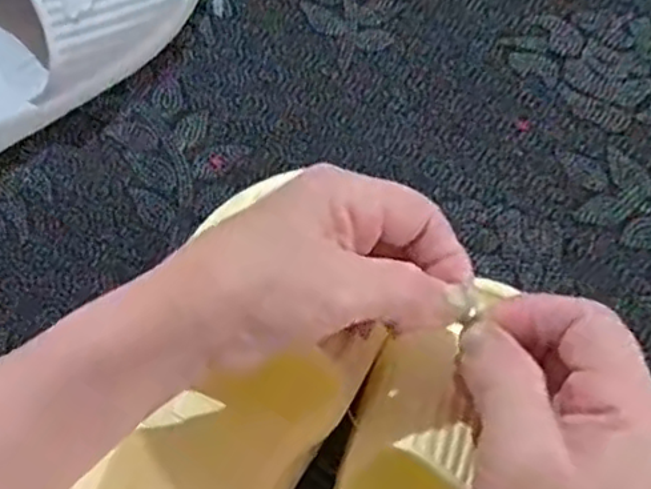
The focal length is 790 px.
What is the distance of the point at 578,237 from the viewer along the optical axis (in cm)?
45.6

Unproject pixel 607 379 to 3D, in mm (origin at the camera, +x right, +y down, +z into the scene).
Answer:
(89, 45, 286)

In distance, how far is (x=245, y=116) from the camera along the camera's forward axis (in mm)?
460

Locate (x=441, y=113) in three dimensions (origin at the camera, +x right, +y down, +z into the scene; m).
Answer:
(0.061, -0.074, 0.483)

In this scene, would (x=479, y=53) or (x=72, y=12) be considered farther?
(x=479, y=53)

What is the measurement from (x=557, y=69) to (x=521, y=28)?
0.04 meters

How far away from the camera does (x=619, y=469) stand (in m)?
0.27

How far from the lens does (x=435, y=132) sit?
0.48 m

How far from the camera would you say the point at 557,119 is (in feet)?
1.61

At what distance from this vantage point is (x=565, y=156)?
48.0 centimetres

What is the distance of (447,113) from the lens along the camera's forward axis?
1.588 feet

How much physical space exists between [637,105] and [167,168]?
268mm

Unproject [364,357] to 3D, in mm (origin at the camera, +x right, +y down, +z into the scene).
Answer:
(14, 50, 358)

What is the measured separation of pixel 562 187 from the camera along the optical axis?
0.47 meters

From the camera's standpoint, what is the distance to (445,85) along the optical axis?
0.49 metres

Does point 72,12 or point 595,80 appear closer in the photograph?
point 72,12

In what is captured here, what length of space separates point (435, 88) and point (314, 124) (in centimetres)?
7.6

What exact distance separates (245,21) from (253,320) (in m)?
0.28

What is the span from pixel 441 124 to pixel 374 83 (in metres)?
0.05

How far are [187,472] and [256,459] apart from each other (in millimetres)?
31
